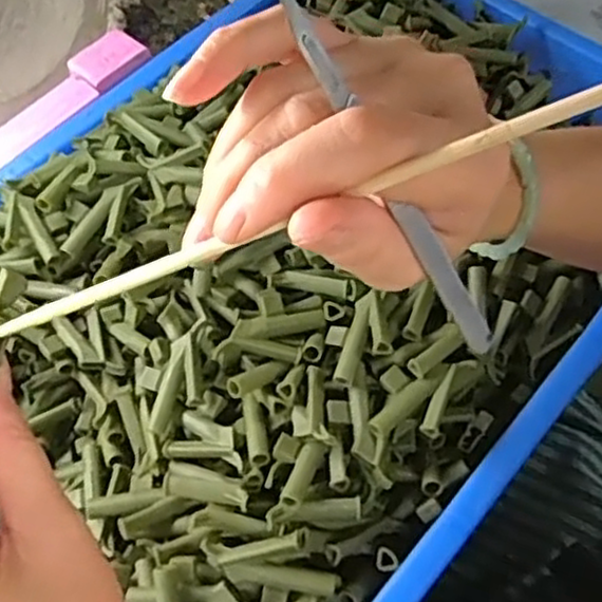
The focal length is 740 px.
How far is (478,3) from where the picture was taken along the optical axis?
0.57m

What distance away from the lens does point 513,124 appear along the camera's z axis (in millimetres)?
173

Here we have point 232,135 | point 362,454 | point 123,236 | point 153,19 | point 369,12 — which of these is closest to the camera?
point 232,135

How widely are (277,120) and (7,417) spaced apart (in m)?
0.14

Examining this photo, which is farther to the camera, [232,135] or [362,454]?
[362,454]

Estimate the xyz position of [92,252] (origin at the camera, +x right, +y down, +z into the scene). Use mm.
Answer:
(-136, -33, 484)

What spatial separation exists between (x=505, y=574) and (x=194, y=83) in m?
0.48

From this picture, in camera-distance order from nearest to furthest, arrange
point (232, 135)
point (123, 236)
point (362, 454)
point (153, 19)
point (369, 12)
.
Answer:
point (232, 135)
point (362, 454)
point (123, 236)
point (369, 12)
point (153, 19)

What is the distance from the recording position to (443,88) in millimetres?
209

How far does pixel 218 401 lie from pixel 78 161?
0.18 m

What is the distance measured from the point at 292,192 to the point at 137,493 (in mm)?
270

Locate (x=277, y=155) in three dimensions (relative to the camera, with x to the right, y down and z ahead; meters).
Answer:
(-0.006, -0.038, 0.187)

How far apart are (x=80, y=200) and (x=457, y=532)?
0.30m

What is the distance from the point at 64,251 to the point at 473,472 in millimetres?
269

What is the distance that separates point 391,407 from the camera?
15.36 inches

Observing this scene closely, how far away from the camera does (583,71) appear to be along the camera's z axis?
0.55m

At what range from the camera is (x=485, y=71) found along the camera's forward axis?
53.4cm

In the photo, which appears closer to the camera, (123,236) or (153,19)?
(123,236)

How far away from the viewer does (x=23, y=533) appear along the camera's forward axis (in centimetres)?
24.1

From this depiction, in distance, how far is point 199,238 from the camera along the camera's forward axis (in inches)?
8.30

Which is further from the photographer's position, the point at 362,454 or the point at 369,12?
the point at 369,12

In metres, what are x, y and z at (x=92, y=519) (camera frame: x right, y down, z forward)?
(-0.110, 0.113, 0.404)

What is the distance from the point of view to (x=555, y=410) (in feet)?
1.37
